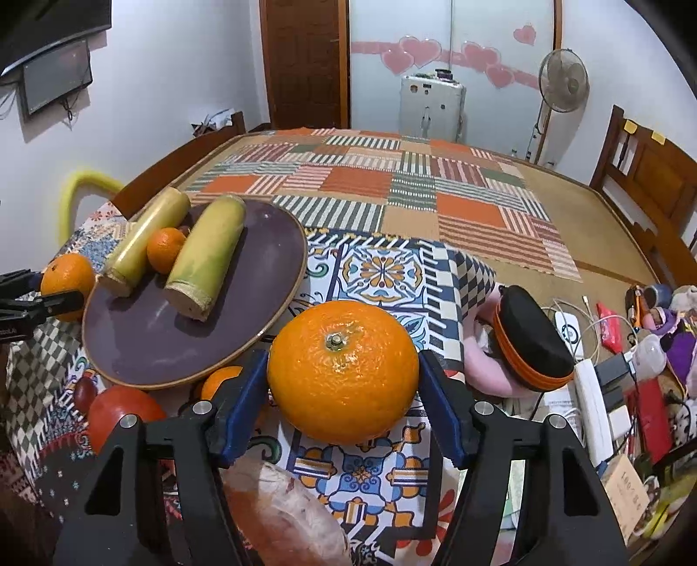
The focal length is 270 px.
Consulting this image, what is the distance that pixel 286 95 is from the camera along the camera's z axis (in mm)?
2129

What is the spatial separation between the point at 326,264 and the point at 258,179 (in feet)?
2.185

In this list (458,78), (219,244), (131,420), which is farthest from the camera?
(458,78)

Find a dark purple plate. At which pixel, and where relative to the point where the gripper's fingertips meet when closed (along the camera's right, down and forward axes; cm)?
(174, 340), offset (-10.7, -0.4, 1.8)

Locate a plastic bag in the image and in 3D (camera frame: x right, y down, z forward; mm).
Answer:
(283, 514), at (-22, 88, 76)

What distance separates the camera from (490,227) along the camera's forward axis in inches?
21.95

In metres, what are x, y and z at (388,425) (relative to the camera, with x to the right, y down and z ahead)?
(0.018, 0.052, 0.092)

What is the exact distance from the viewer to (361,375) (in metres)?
0.089

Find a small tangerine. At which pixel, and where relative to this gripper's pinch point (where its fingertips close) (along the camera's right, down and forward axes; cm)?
[166,248], offset (-13.2, -6.7, 4.1)

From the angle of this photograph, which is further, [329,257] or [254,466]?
[329,257]

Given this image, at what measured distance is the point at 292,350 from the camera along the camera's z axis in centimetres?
9.8

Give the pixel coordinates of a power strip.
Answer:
[593, 405]

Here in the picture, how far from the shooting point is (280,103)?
221.1 centimetres

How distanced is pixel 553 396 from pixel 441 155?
88.4 cm

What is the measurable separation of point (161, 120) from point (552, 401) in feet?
6.772

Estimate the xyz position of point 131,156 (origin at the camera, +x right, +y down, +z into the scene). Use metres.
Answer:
(-1.176, -0.747, 1.029)

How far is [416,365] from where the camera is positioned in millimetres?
102

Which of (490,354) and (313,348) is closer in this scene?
(313,348)

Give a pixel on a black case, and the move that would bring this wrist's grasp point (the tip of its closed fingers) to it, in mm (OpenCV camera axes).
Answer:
(532, 340), offset (209, 20, 109)

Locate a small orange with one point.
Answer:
[218, 381]

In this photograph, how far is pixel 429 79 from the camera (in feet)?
3.695

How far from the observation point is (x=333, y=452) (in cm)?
11.5

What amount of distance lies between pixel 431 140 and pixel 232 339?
3.901 ft
